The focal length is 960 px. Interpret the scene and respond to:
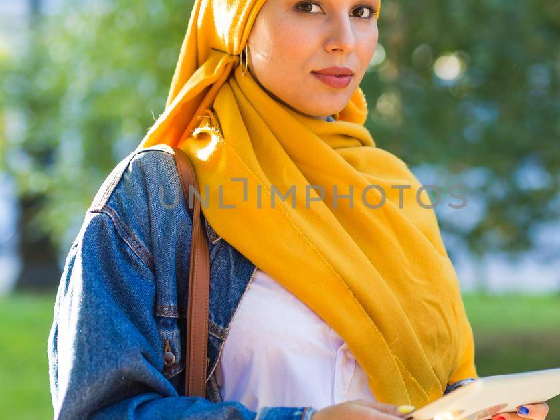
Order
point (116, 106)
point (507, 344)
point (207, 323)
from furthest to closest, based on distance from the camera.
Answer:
point (507, 344) > point (116, 106) > point (207, 323)

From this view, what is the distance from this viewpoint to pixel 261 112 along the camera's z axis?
170cm

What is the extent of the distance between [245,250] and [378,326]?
0.85 ft

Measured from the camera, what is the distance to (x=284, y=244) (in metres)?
1.59

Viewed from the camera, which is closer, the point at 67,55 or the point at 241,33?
the point at 241,33

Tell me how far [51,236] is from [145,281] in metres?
9.60

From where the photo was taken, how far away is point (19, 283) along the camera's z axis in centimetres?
1133

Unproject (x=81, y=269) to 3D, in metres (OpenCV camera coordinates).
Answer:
(-0.29, 0.09, 1.44)

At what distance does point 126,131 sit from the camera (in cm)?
568

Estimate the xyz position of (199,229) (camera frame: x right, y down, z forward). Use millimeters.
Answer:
(-131, 31, 1573)

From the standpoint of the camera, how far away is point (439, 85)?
17.8 feet

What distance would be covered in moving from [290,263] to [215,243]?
13 cm

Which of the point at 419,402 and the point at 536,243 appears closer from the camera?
the point at 419,402

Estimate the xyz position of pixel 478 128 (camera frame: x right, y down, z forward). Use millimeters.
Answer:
(1110, -458, 5343)

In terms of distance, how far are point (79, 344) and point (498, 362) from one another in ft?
22.5

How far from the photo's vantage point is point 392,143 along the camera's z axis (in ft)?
16.6

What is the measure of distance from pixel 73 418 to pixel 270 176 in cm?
53

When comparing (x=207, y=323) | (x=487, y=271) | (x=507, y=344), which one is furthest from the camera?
(x=507, y=344)

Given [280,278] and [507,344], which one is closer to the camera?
[280,278]

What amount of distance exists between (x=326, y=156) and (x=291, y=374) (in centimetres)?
39

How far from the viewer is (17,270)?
11398 mm

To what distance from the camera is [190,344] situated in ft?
4.99

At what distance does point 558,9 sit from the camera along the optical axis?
549 centimetres
